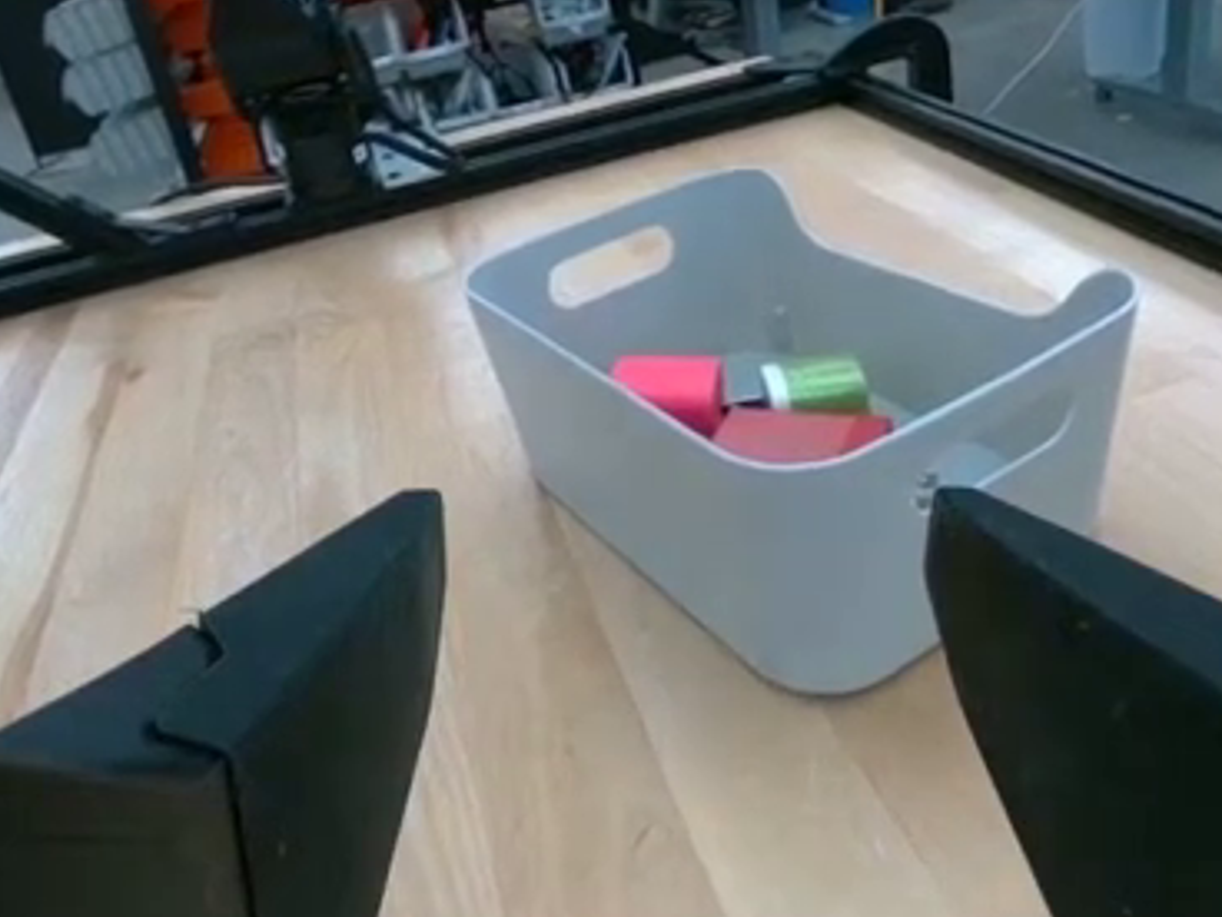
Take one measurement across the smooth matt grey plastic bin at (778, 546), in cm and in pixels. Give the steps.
Real span ≈ 19.5 cm
Edges: (490, 350), (1091, 519)
Apparent span = √((1091 - 490)² + (519 - 350)²) = 624 px
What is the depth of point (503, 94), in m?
2.489
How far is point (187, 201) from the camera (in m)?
0.820
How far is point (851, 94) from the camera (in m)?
0.760
